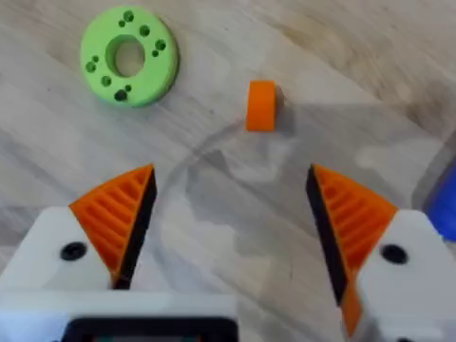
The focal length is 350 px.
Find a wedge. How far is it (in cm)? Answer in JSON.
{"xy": [261, 104], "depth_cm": 26.8}
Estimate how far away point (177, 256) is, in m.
0.35
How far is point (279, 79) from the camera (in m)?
0.33
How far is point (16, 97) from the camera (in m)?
0.35
